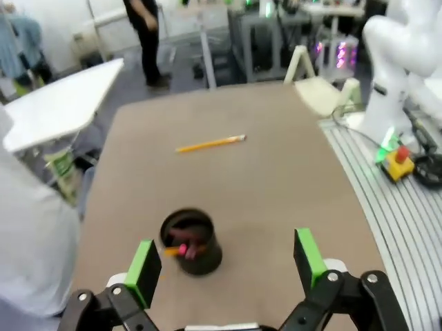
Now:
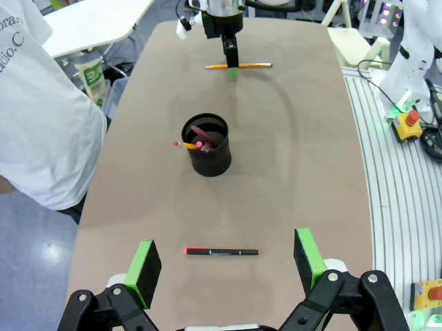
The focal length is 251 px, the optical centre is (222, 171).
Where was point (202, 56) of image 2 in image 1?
[171, 138]
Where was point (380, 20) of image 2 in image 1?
[338, 61]
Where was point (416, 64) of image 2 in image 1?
[395, 97]
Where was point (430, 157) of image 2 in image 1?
[427, 187]
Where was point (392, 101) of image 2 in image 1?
[376, 142]
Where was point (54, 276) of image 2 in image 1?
out of view
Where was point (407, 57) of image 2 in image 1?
[384, 93]
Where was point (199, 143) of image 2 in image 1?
[182, 246]
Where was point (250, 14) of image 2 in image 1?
[211, 84]
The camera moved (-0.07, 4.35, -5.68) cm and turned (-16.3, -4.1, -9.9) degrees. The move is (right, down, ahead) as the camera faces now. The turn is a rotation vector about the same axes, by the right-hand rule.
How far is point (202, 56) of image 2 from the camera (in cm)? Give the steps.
In image 1: (171, 138)
Lens distortion: too large to triangulate
Estimated depth ≈ 67.1 cm
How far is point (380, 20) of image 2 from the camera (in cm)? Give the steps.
In image 1: (338, 61)
Lens distortion: too large to triangulate
Estimated depth ≈ 197.7 cm
